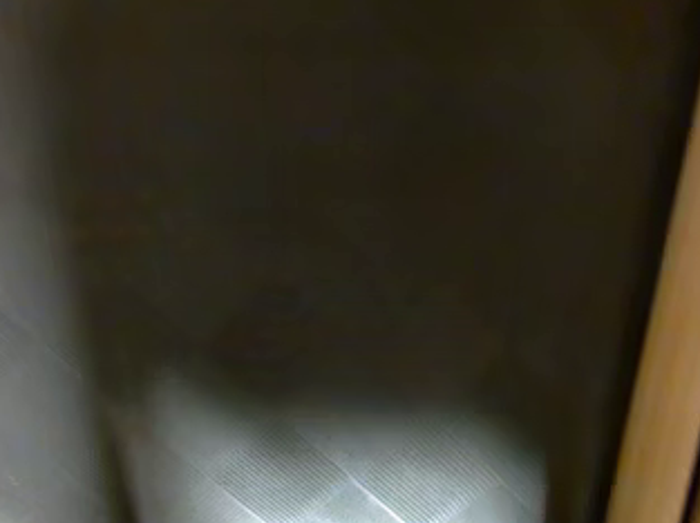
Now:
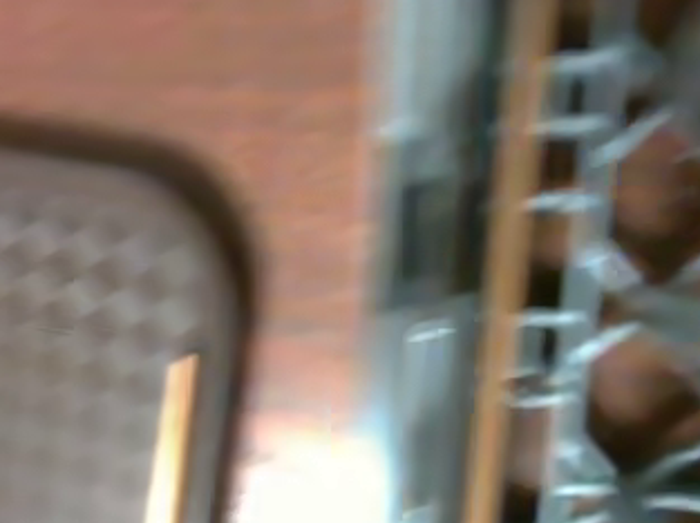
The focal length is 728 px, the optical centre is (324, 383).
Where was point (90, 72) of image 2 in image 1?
out of view
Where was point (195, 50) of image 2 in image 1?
out of view
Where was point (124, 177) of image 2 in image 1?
out of view
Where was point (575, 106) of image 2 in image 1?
out of view
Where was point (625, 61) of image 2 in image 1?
out of view
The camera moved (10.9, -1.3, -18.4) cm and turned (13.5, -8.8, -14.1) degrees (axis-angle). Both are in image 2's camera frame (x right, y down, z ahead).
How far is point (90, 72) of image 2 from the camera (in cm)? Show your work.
In image 1: out of view, so can't triangulate
Estimated depth ≈ 24.0 cm
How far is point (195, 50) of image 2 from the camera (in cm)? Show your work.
In image 1: out of view, so can't triangulate
Estimated depth ≈ 22.9 cm
